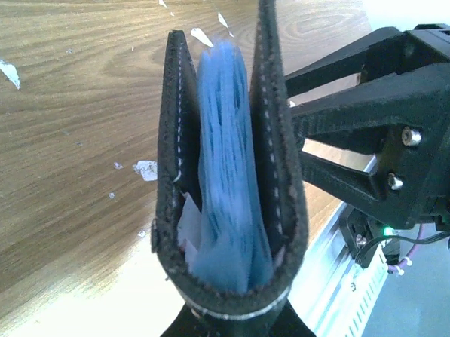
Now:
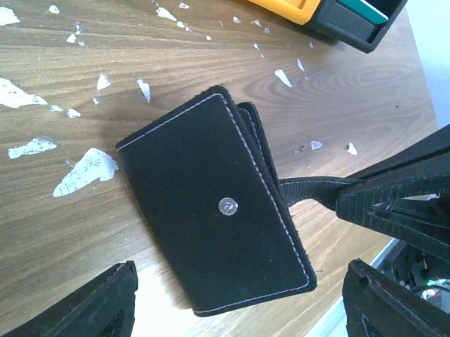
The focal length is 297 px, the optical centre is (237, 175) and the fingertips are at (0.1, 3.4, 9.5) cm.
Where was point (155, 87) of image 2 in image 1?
[25, 67]
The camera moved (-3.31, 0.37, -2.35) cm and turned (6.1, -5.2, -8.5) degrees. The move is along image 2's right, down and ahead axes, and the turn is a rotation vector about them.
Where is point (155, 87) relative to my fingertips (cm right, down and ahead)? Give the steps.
In image 1: (25, 67)
Lens distortion: small
Without the rotation = (25, 67) rotated by (-6.1, 5.2, 8.5) degrees = (84, 81)
Parallax in x = 84 - 155 = -71 px
Pixels from centre = 84 - 237 = -153 px
Depth = (focal length * move right - pixels from centre * move ahead) / parallax = (297 * (-3.31) - (-153) * (-2.35)) / (-71) = (-983.07 - 359.55) / (-71) = -1342.62 / (-71) = 18.9 cm
Right of the camera = (x - centre x) * depth / focal length = (155 - 237) * 18.9 / 297 = -5.2 cm
Down from the camera = (y - centre y) * depth / focal length = (87 - 175) * 18.9 / 297 = -5.6 cm
Offset = (right, down, depth) - fingertips = (-5.2, -5.6, 18.9) - (0.1, 3.4, 9.5) = (-5.3, -9.0, 9.4) cm
Would closing now pinch that exact spot? no
